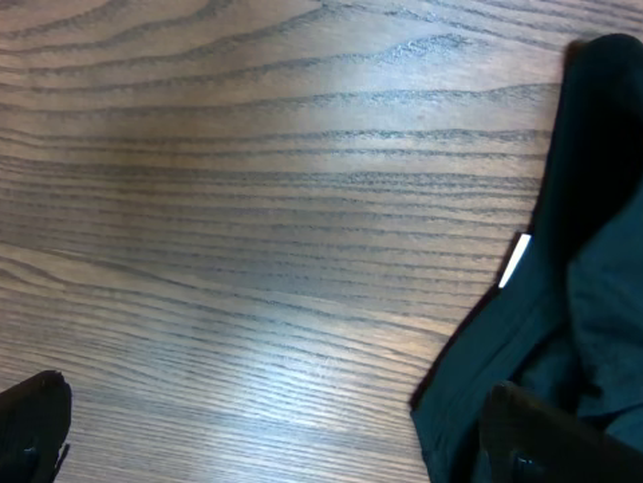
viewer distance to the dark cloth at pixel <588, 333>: 198 mm
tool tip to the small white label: 149 mm
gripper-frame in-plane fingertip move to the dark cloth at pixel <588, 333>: 143 mm right, then 53 mm down
